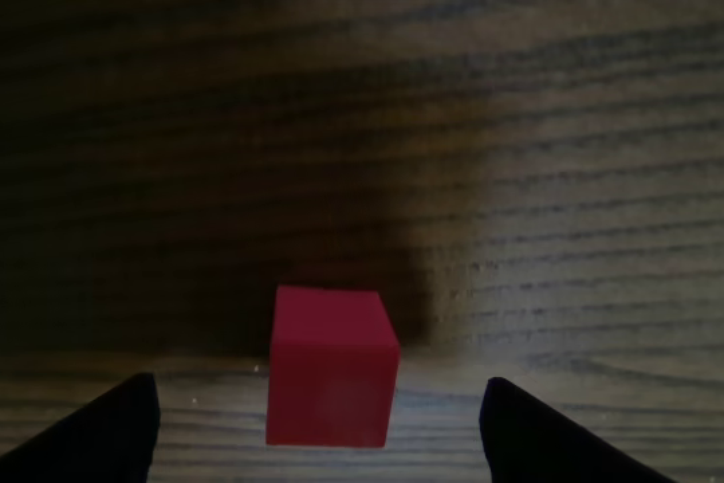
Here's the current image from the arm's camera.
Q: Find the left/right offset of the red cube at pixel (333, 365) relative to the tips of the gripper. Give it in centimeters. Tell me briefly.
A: From here, 0.4 centimeters to the right.
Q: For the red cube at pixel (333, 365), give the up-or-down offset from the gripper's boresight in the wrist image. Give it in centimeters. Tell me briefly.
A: Moving 1.6 centimeters up aligns it.
